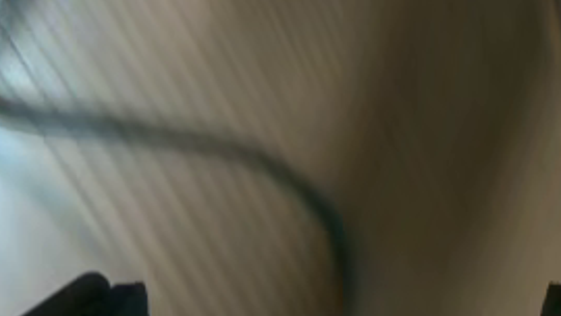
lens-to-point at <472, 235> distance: 286 mm
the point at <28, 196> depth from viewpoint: 231 mm
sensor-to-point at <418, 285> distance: 288 mm
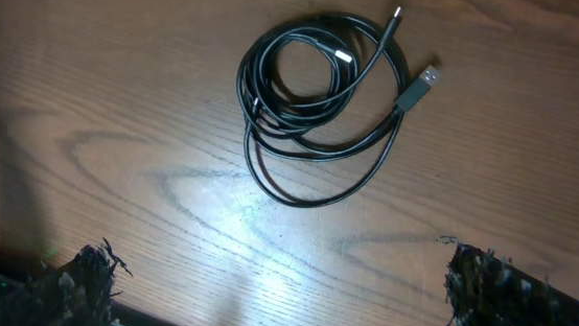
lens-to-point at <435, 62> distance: 289 mm
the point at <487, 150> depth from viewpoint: 299 mm
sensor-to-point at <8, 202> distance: 373 mm
